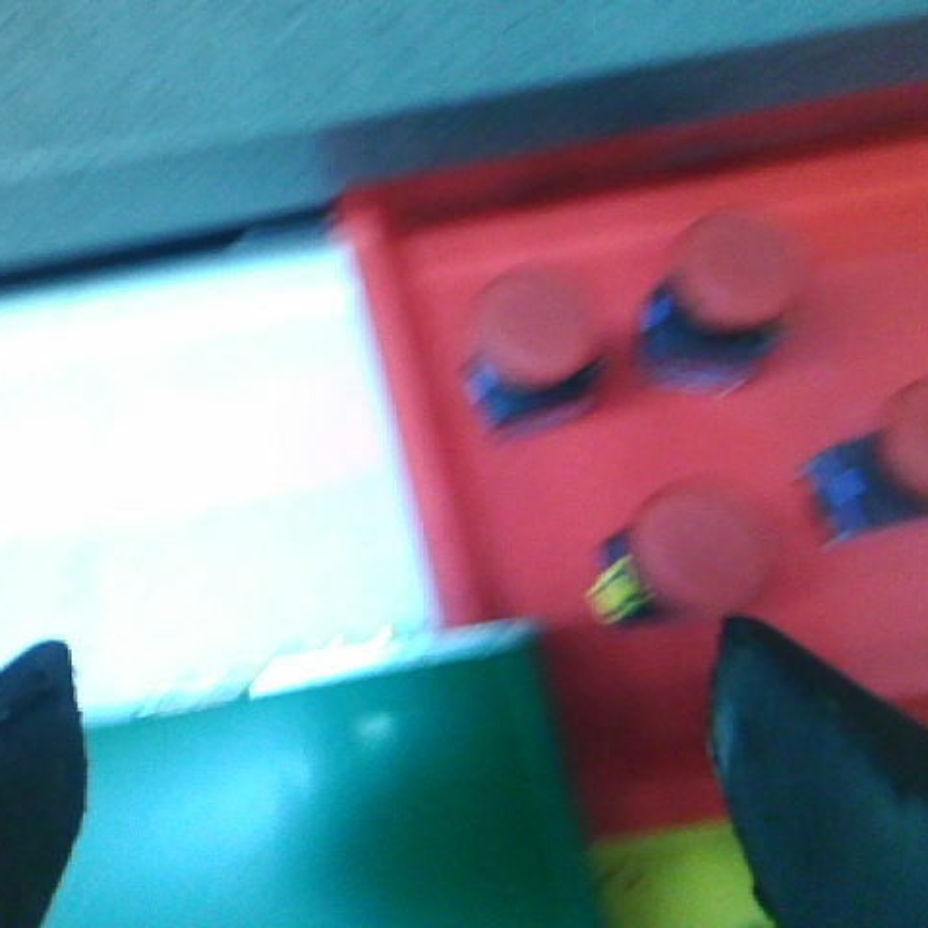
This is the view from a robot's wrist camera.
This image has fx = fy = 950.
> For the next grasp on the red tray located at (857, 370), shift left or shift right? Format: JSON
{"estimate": "right"}
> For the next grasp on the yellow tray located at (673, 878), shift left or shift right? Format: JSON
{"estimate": "right"}
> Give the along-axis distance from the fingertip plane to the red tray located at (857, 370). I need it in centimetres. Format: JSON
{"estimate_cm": 24}
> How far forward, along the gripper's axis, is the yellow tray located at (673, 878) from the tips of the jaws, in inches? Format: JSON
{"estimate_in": 5}
